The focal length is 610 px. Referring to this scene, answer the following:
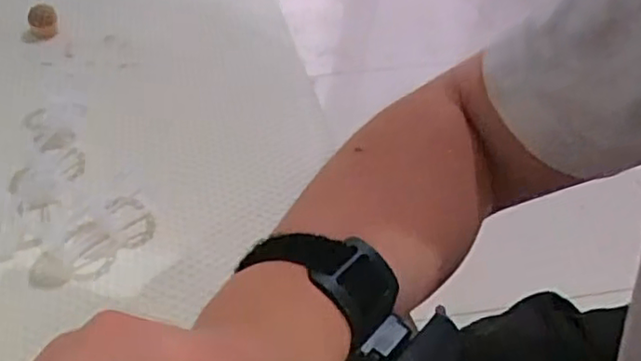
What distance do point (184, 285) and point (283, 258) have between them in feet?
0.29

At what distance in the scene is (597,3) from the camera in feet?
1.05

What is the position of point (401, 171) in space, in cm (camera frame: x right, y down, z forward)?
(4.2, -0.5, 35.0)

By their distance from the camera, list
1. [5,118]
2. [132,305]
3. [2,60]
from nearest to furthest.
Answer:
[132,305]
[5,118]
[2,60]

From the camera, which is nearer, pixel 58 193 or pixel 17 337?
pixel 17 337

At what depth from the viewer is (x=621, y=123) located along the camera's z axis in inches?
12.69

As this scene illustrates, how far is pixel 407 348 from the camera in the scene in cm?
28.9

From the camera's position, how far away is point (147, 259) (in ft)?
1.14

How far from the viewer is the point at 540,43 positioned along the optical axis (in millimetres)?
342

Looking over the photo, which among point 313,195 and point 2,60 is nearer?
point 313,195

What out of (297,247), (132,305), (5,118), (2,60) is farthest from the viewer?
(2,60)

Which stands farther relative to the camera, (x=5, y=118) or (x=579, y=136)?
(x=5, y=118)

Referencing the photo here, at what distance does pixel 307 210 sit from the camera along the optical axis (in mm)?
332

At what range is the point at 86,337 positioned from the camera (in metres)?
0.17

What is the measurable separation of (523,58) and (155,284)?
23.7 centimetres

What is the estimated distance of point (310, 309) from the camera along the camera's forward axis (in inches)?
10.40

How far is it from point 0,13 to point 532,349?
1.701ft

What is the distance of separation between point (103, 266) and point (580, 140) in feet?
0.86

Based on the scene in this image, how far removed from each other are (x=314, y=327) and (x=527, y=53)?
19.3 cm

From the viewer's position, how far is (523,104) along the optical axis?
1.149ft

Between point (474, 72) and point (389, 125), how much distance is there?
58mm

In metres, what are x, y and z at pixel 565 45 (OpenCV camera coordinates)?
(0.121, -0.069, 0.333)

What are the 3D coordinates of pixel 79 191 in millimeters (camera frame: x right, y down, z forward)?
(-154, 7, 374)
